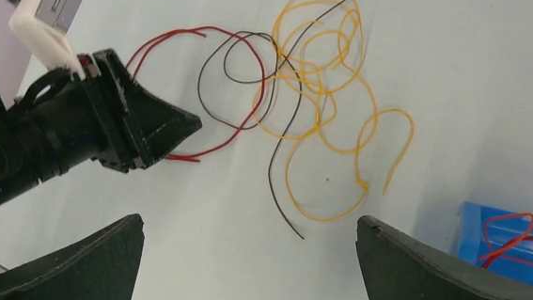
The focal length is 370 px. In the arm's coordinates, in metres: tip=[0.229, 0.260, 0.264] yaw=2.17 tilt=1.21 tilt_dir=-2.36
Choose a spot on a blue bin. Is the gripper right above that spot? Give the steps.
Blue bin: at (524, 264)
Where the gripper would land: (357, 261)
Error right in the picture: about 0.136 m
Error up in the picture: about -0.008 m
Picture right, in the arm's axes = (cos(yaw), sin(yaw)) = (cos(2.17), sin(2.17)) = (-0.564, 0.826)
Picture up, in the arm's axes = (-sin(yaw), cos(yaw)) = (-0.826, -0.564)
Move = error right * picture right + error up * picture up = 0.136 * (-0.564, 0.826) + (-0.008) * (-0.826, -0.564) = (-0.070, 0.117) m
Goal = tip + move = (0.229, 0.260) + (-0.070, 0.117) = (0.159, 0.377) m
Length of the move = sqrt((-0.070)^2 + 0.117^2) = 0.136 m
Lined up (within 0.02 m)? 0.136 >= 0.02, so no
